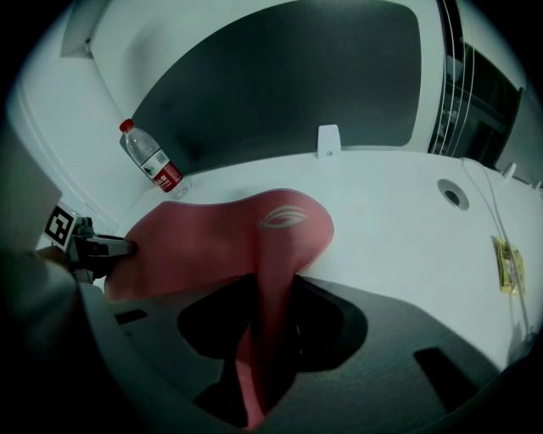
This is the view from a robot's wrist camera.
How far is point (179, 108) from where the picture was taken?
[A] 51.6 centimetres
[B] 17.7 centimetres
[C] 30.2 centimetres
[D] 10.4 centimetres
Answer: [B]
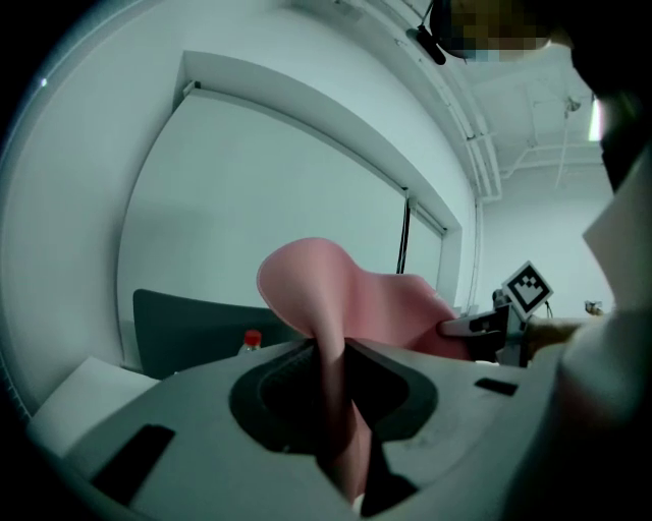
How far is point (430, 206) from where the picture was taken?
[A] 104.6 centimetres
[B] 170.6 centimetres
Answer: [A]
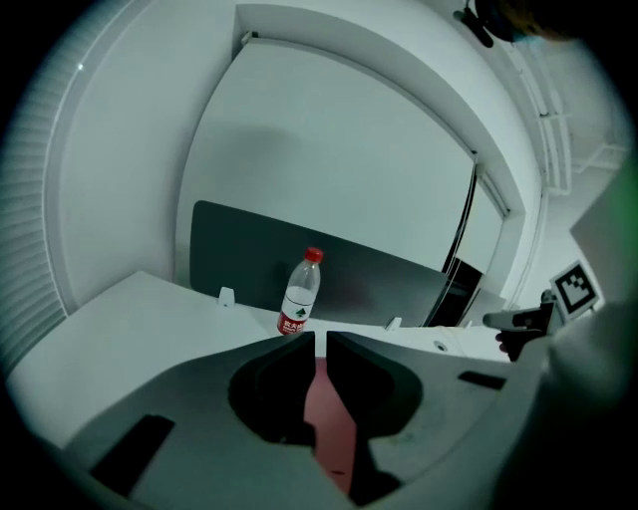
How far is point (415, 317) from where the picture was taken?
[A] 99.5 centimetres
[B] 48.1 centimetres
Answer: [B]
